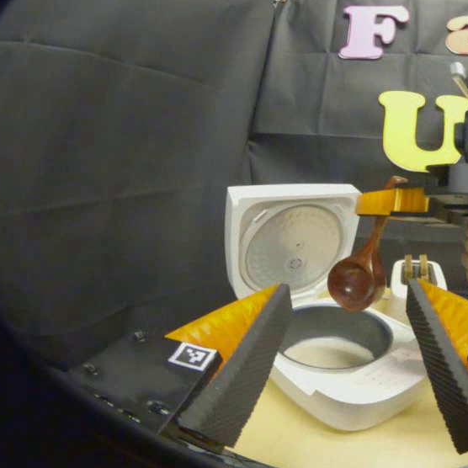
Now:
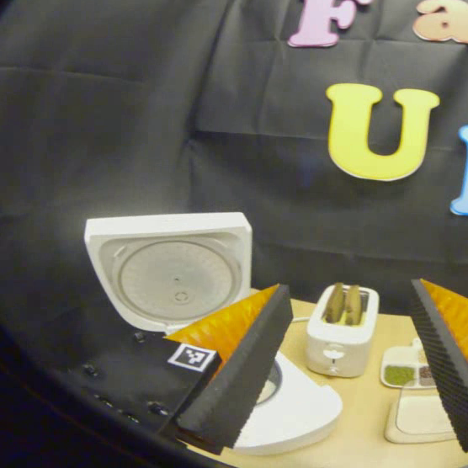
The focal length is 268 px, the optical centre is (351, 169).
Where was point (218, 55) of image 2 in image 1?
[271, 63]
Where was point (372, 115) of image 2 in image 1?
[418, 118]
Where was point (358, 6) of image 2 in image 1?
[397, 23]
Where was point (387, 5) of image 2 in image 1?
[421, 22]
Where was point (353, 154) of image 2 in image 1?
[405, 151]
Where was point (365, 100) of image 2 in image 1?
[412, 105]
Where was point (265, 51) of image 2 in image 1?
[317, 62]
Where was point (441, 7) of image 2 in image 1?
[467, 25]
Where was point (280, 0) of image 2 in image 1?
[325, 15]
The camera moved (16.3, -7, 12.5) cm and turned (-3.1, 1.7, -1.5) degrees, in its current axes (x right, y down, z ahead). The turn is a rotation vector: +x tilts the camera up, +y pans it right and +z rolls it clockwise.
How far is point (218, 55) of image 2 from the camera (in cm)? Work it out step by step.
Match in image 1: (271, 63)
Lens distortion: too large to triangulate
Depth ~ 88.5 cm
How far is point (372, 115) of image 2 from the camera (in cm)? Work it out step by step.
Match in image 1: (418, 118)
Lens distortion: too large to triangulate
Depth ~ 85.0 cm
